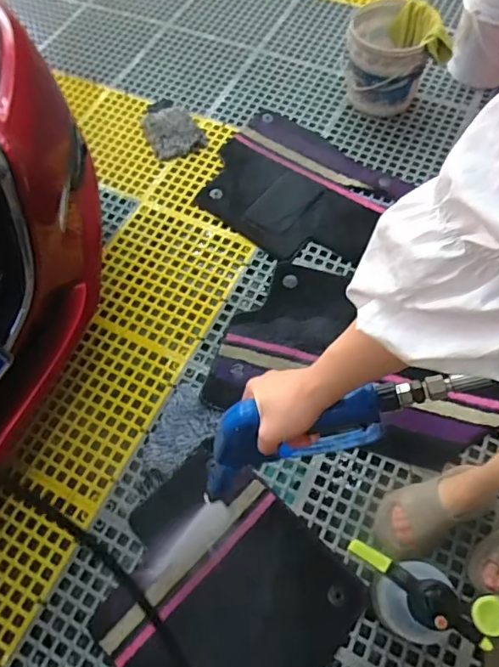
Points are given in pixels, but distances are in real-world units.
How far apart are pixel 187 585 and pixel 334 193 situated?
103.8 cm

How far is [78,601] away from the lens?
3.184ft

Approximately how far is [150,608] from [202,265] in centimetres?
80.2

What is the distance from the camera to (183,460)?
106.6cm

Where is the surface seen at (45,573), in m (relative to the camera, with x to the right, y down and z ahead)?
(-0.408, 0.480, 0.993)

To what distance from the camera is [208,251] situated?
1.33 metres

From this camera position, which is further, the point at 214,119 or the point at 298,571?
the point at 214,119

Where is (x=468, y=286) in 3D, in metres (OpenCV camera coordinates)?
(0.143, -0.031, 0.316)

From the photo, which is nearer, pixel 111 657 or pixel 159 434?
pixel 111 657

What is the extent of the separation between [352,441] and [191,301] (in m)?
0.77

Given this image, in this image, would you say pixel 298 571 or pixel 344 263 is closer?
pixel 298 571

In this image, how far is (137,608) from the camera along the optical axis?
95.5 cm

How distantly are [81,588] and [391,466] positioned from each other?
0.68 m

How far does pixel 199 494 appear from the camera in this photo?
1.04m

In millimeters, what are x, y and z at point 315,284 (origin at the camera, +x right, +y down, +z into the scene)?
(171, -128, 1257)

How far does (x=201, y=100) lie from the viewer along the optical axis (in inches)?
58.77

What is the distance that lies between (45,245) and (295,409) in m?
0.83

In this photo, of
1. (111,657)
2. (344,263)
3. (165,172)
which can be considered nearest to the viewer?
(111,657)

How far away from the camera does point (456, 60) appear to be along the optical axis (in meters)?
1.40

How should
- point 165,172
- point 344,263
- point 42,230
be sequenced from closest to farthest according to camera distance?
1. point 42,230
2. point 344,263
3. point 165,172

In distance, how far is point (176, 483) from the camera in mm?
1052

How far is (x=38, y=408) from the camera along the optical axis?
114.8 cm

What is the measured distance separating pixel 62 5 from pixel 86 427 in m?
1.37
